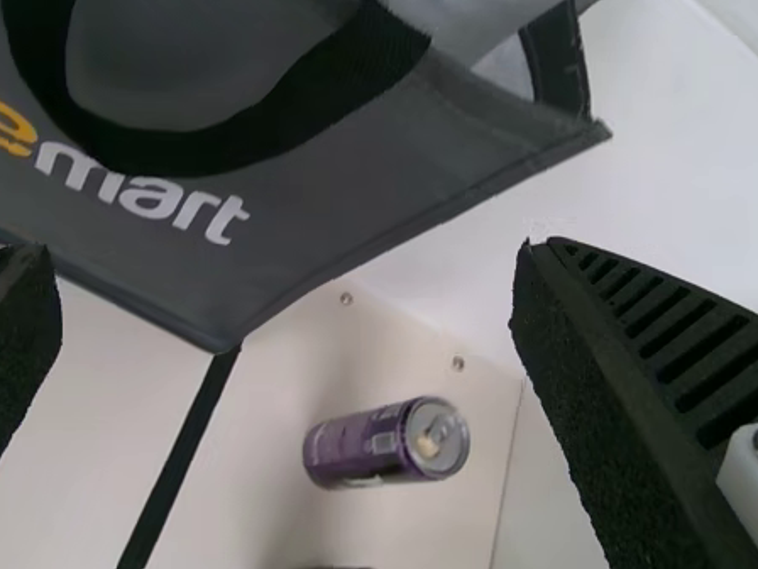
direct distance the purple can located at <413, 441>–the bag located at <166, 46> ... 31.3 cm
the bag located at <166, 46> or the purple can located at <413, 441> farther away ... The purple can
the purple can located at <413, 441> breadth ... 5.2 cm
